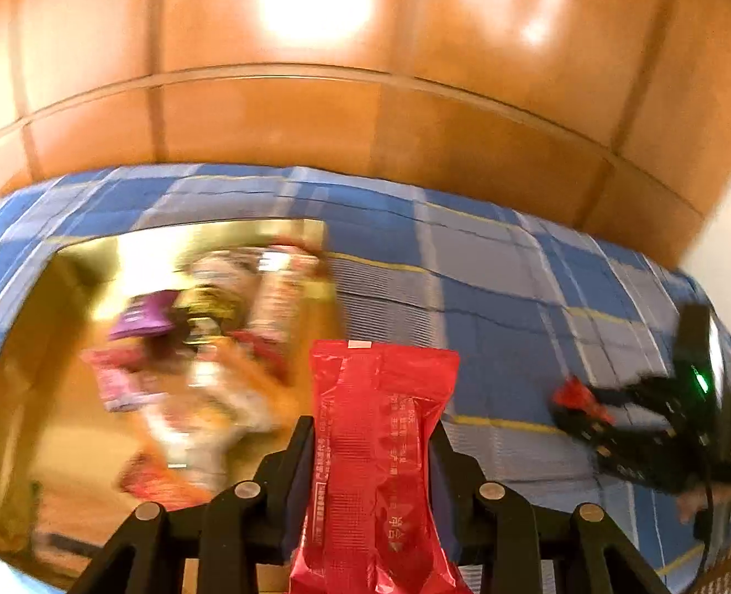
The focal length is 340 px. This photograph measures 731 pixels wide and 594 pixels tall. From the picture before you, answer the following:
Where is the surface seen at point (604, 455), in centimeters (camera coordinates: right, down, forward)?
(16.9, 10.5, 17.4)

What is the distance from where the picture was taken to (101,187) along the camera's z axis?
1.345 feet

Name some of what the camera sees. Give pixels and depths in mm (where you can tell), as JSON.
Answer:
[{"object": "red packet", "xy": [379, 481], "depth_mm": 91}, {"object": "blue plaid sheet", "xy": [481, 293], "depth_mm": 342}, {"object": "gold-lined box", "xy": [11, 393]}]

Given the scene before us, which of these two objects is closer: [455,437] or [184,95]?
[455,437]

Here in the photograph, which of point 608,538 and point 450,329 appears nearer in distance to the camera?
point 608,538

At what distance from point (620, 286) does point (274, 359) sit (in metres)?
0.52

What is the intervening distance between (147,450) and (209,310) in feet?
0.35

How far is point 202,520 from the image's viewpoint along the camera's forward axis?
0.183 feet

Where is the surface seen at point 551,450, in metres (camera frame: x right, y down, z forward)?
(0.148, 0.117, 0.219)

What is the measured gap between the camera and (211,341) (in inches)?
8.48

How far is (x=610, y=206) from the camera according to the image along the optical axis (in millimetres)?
516

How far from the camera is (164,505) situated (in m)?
0.14

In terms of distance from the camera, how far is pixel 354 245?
1.170ft

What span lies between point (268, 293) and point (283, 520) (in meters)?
0.20

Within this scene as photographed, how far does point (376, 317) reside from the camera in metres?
0.29

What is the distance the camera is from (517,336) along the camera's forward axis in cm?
30.7

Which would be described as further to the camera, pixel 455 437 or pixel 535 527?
pixel 455 437

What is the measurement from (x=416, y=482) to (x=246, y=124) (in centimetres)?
53.4
